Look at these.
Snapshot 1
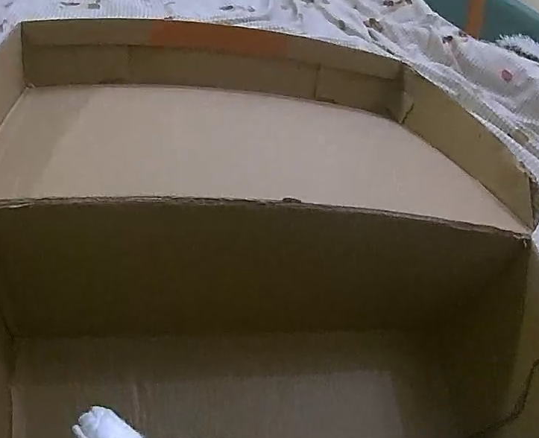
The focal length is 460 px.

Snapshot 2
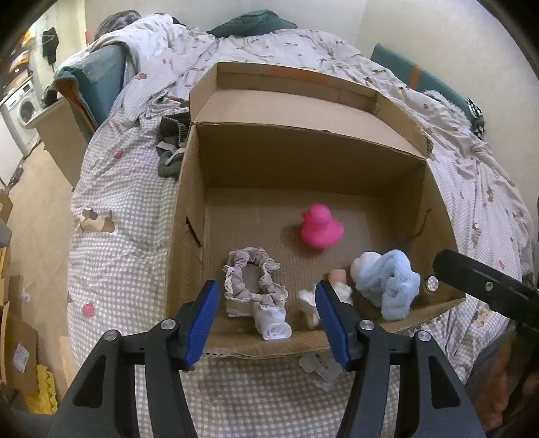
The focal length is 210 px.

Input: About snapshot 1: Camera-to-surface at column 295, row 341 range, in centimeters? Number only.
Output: 26.3
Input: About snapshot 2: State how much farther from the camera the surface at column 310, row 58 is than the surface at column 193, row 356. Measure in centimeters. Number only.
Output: 68.6
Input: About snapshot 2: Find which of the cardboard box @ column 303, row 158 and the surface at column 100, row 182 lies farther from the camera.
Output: surface at column 100, row 182
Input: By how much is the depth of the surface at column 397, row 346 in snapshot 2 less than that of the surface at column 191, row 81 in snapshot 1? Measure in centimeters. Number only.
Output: 25.7
